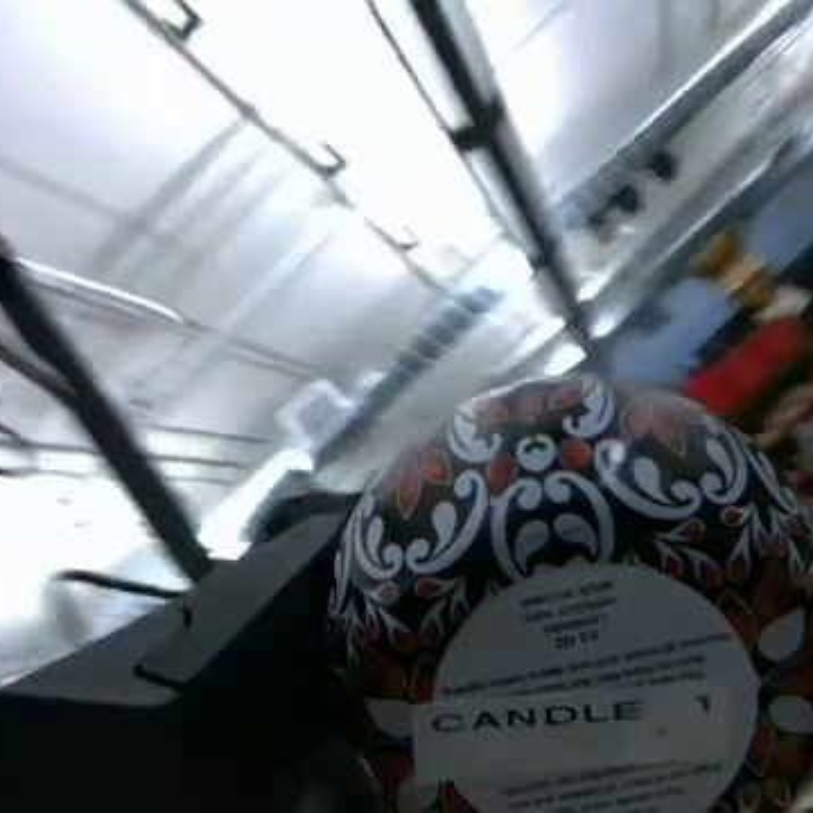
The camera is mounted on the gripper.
<question>What distance separates the round patterned candle tin at (x=579, y=592) from the camera?</question>
<answer>Roughly 2.9 inches.</answer>
